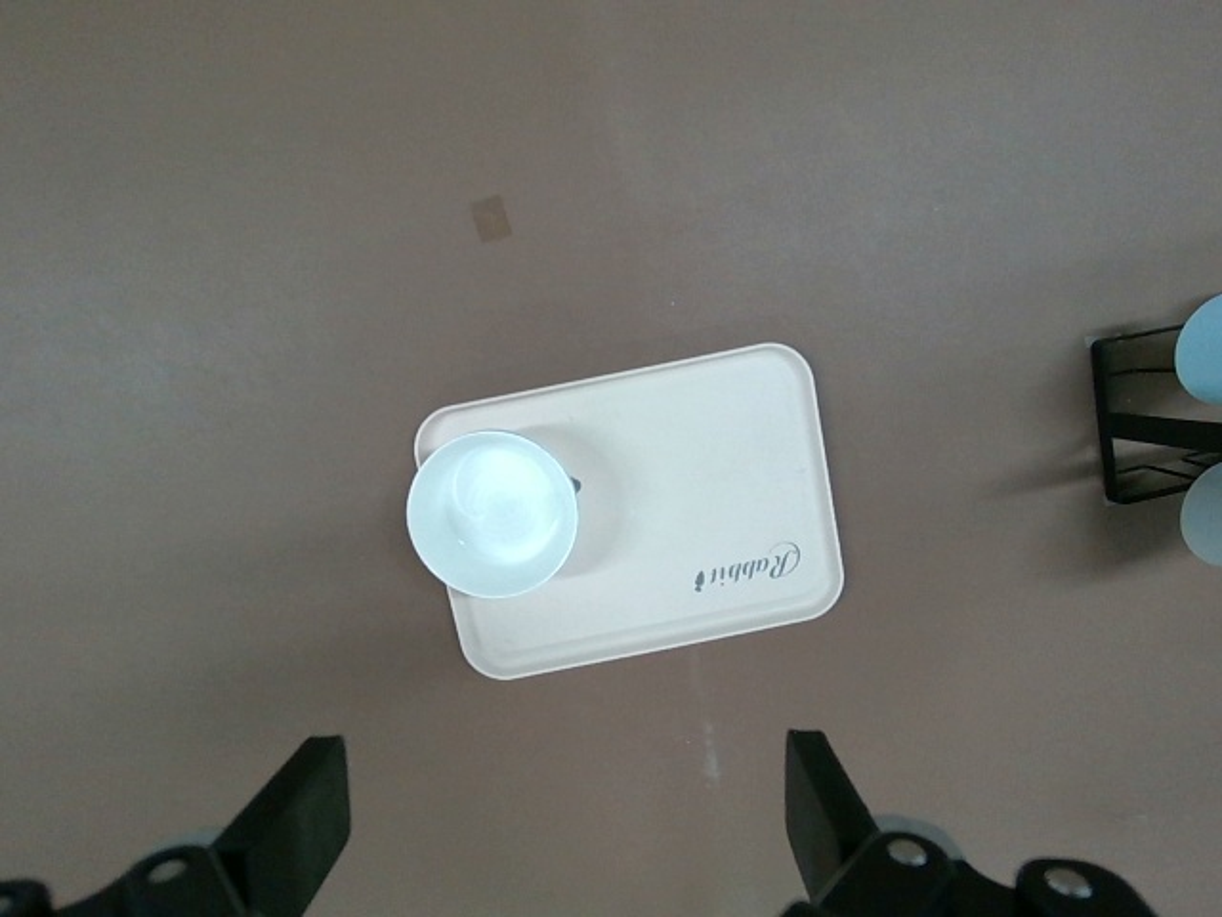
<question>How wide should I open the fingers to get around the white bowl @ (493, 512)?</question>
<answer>Approximately 12.0 centimeters.</answer>
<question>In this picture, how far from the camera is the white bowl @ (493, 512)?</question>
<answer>Approximately 55.8 centimeters.</answer>
